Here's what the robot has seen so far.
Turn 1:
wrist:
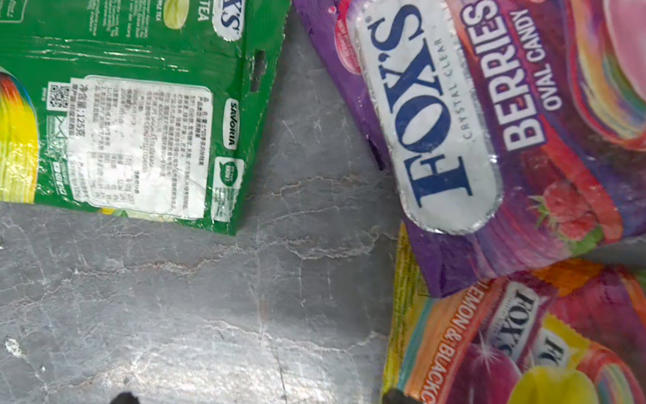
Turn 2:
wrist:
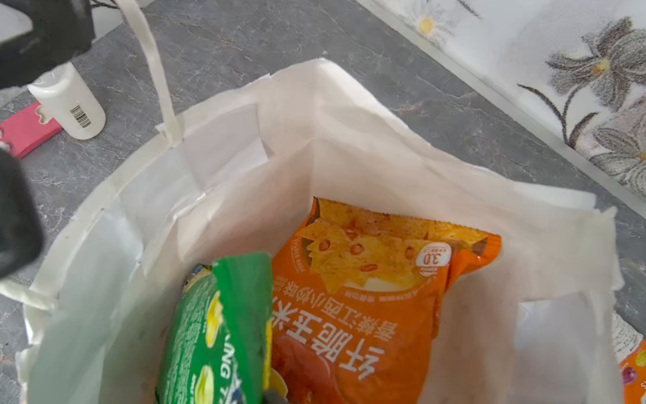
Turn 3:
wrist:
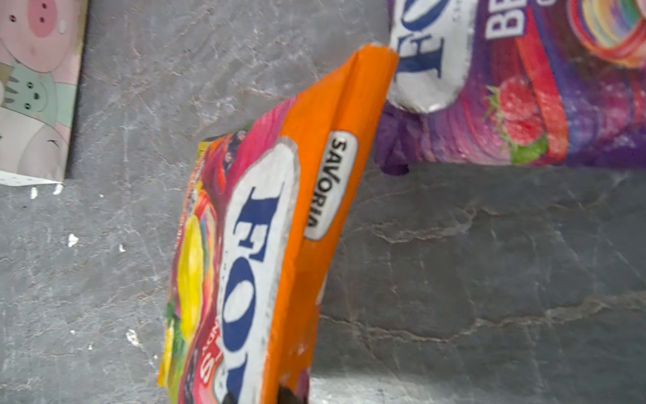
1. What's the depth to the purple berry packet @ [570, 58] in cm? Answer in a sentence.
Along the camera's viewing axis, the purple berry packet @ [570, 58] is 13.2 cm out.
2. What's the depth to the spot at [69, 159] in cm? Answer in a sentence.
Measured from the camera, the spot at [69, 159] is 24.7 cm away.
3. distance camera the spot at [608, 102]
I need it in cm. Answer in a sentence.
The spot at [608, 102] has a depth from the camera of 12.8 cm.
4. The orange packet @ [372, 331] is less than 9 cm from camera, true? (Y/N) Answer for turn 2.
N.
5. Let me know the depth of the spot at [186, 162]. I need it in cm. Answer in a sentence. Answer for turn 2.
The spot at [186, 162] has a depth from the camera of 15.6 cm.
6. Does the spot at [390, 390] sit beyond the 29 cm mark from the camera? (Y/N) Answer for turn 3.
N.
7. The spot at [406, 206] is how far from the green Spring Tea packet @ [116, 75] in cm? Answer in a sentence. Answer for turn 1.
Measured point to point, the green Spring Tea packet @ [116, 75] and the spot at [406, 206] are 13.5 cm apart.
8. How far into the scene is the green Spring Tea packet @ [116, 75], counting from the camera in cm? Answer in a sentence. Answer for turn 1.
The green Spring Tea packet @ [116, 75] appears at a camera distance of 15.2 cm.
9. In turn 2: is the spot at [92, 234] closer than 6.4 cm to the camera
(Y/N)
N.
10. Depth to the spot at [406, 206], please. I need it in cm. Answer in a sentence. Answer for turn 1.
Seen from the camera, the spot at [406, 206] lies at a depth of 15.1 cm.
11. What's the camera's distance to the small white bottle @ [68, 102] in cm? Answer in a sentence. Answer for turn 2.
The scene depth at the small white bottle @ [68, 102] is 34.6 cm.
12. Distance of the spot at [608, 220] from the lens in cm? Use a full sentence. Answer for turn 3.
The distance between the camera and the spot at [608, 220] comes out to 15.4 cm.
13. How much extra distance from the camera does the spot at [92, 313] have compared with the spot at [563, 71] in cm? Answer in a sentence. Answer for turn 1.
With the spot at [563, 71] set to zero depth, the spot at [92, 313] sits at 3.6 cm.
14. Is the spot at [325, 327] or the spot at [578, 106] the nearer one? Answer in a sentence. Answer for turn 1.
Comparing how far the spot at [325, 327] and the spot at [578, 106] are from the camera, the nearer is the spot at [578, 106].
